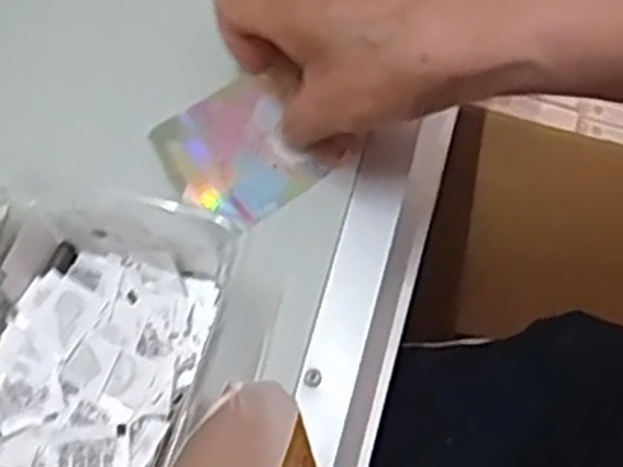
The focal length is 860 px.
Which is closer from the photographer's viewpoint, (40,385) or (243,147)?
(40,385)

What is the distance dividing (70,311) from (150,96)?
23.7 cm

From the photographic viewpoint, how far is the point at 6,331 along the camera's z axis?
359 mm

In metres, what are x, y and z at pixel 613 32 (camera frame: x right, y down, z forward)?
(0.112, -0.075, 0.332)

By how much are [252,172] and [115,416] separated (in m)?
0.13

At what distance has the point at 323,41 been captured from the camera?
351mm

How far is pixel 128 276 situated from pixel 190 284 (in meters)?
0.03

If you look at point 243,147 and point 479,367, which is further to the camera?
point 479,367

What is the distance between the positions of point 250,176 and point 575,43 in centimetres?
15.5

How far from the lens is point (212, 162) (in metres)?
0.40

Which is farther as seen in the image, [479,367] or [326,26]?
[479,367]

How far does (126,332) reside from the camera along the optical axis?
0.36 meters

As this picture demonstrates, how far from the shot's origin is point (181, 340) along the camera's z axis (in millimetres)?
362

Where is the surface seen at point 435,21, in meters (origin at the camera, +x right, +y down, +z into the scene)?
(0.047, -0.081, 0.336)

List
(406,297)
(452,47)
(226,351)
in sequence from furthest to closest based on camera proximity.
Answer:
(406,297)
(226,351)
(452,47)

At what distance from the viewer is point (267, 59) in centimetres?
39.7

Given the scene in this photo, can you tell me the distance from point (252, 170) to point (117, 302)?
0.09 meters

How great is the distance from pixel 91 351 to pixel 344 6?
0.18m

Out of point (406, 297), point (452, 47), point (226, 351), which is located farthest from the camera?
point (406, 297)

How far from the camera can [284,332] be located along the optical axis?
1.253 ft

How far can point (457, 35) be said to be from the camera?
334 mm

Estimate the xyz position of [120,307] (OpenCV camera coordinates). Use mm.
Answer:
(-83, 32, 368)

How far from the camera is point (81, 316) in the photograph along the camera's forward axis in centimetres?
36.5
